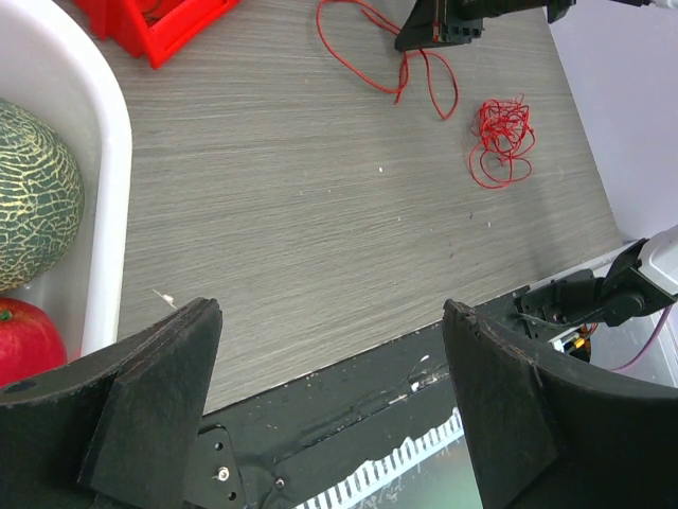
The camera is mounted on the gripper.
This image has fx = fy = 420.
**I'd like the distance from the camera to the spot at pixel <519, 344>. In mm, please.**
Roughly 98mm from the viewpoint.

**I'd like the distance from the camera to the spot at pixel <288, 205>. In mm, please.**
Roughly 418mm from the viewpoint.

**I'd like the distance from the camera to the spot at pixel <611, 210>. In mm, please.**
Roughly 764mm from the viewpoint.

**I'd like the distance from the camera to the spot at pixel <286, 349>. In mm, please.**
Roughly 385mm from the viewpoint.

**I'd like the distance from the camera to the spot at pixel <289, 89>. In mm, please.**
Roughly 448mm from the viewpoint.

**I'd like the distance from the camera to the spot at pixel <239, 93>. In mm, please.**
Roughly 416mm from the viewpoint.

